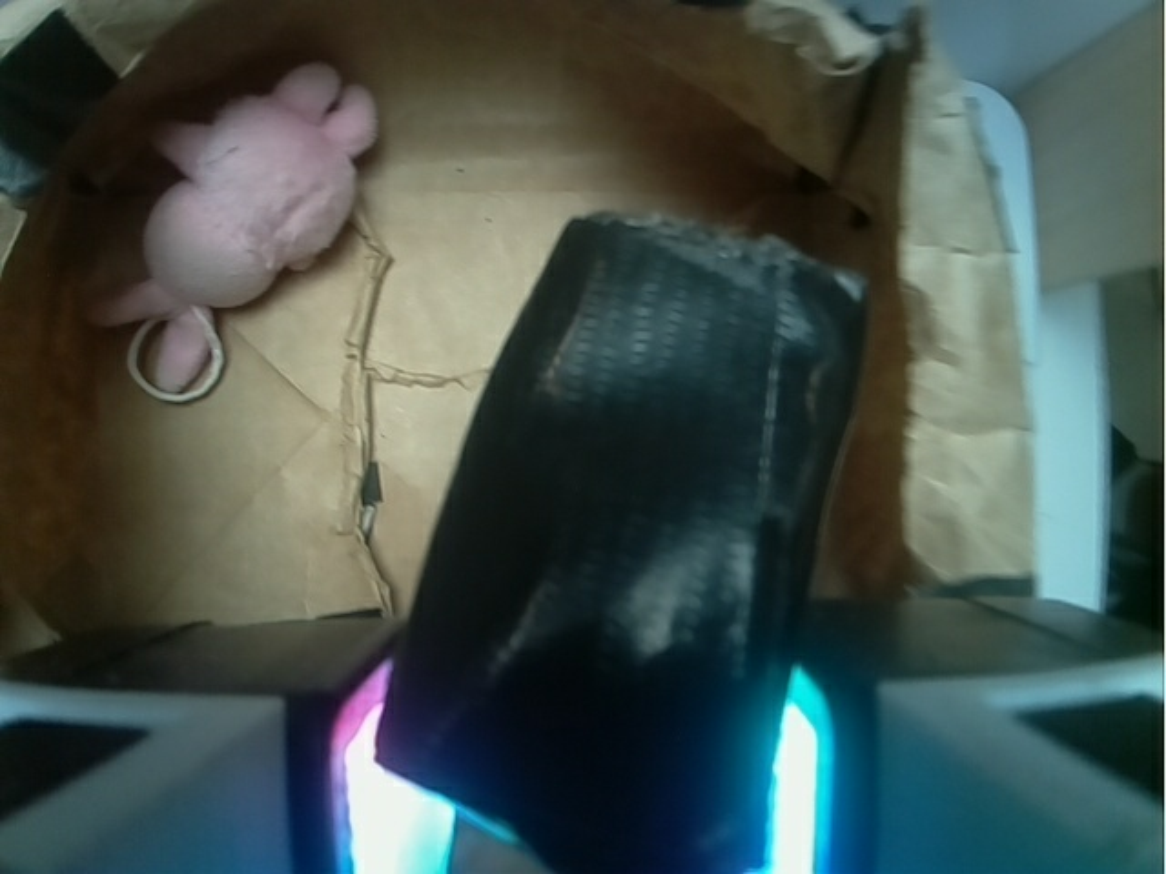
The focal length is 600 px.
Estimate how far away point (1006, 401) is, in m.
0.10
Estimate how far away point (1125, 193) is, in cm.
16.7
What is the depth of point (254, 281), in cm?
17.6
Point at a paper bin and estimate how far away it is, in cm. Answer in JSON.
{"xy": [946, 363], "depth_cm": 10.4}
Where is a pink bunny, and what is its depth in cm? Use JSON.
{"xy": [237, 190], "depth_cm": 15.8}
